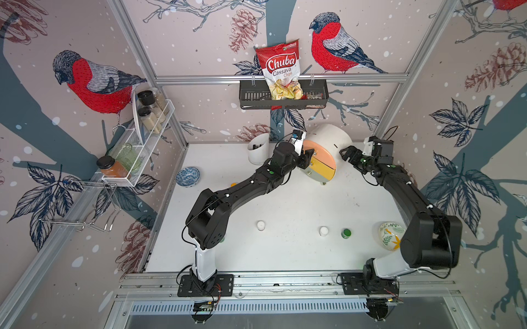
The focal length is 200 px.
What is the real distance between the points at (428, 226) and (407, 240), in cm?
6.5
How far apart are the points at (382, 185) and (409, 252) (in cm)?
21.8
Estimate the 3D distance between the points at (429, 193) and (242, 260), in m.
0.84
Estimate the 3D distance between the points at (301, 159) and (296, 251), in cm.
38.8
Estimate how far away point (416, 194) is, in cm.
52.3
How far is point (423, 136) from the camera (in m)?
0.91
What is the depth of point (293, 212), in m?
0.93
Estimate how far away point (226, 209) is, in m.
0.47
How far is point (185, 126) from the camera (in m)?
1.18
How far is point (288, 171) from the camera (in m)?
0.71
